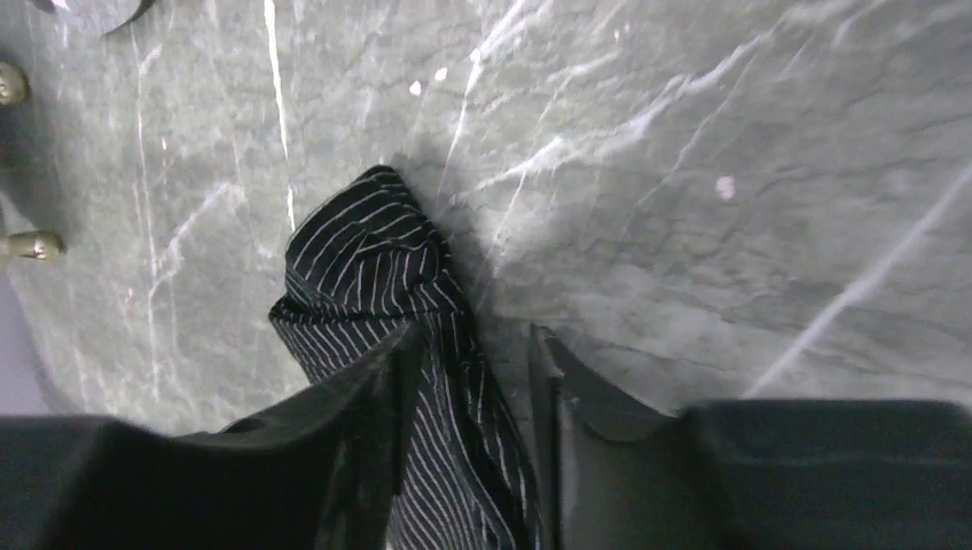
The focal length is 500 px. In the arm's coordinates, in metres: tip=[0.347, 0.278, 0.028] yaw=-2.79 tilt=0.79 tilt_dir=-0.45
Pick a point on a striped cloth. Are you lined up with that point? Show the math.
Striped cloth: pixel (369, 272)
Going straight down, the gripper lands at: (502, 319)
Error right in the picture ≈ -0.041 m
Error up in the picture ≈ 0.013 m
Picture right, in the arm's axes = (cos(yaw), sin(yaw)) = (cos(-2.79), sin(-2.79)) = (-0.939, -0.344)
Picture up, in the arm's axes = (-sin(yaw), cos(yaw)) = (0.344, -0.939)
Move = error right · picture right + error up · picture up = -0.041 · (-0.939, -0.344) + 0.013 · (0.344, -0.939) = (0.043, 0.002) m
Target = tip + move = (0.347, 0.278) + (0.043, 0.002) = (0.390, 0.280) m
Distance to move = √(0.043² + 0.002²) = 0.043 m
Lined up (within 0.02 m)? 0.043 ≥ 0.02, so no
